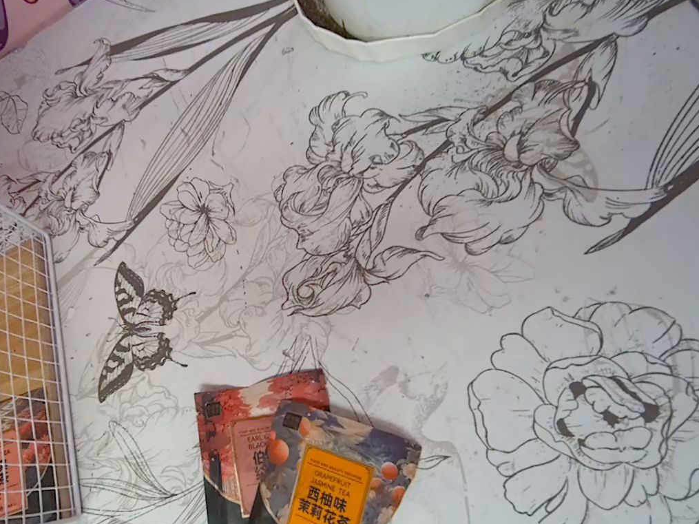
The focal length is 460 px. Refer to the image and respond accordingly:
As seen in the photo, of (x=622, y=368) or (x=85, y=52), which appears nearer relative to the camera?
(x=622, y=368)

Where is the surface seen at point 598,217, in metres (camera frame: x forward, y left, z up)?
(0.282, -0.122, 0.019)

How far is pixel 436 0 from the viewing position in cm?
29.7

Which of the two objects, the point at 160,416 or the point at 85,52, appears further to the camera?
the point at 85,52

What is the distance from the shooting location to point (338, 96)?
327 millimetres

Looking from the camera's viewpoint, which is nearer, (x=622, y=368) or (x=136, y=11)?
(x=622, y=368)

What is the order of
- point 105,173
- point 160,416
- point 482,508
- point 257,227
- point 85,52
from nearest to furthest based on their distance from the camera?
point 482,508 < point 160,416 < point 257,227 < point 105,173 < point 85,52

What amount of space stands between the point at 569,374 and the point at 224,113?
0.261 m

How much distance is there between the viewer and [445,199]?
29.5cm

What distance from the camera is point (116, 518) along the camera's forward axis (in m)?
0.249

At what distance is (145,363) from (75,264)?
9.7cm

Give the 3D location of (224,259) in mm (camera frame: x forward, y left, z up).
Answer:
(298, 84, 1)

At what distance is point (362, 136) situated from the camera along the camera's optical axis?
31.5cm

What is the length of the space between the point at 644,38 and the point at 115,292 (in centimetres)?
34.1

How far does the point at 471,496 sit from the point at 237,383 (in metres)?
0.136

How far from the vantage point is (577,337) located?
0.262 meters

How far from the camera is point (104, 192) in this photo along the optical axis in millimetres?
328

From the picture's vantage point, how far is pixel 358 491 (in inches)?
9.28

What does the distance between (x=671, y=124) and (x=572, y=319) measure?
10.8 cm

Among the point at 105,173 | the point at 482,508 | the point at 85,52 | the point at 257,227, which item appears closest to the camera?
the point at 482,508

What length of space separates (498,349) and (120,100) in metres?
0.317

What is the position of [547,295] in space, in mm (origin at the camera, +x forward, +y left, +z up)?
(271, -97, -18)

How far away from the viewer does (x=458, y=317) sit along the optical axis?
271 millimetres
